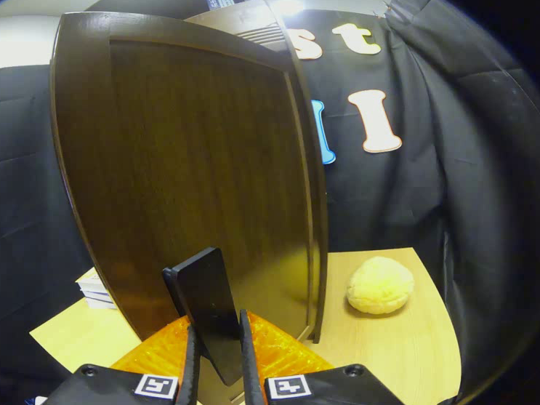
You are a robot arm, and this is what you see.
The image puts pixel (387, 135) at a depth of 88.5 cm.
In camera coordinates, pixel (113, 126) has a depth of 9.9 cm.
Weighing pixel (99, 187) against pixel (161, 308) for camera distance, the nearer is pixel (99, 187).
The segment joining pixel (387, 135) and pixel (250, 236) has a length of 93.5 cm.
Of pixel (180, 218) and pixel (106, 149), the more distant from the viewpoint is pixel (180, 218).
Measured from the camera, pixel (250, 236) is 21.0 cm away.
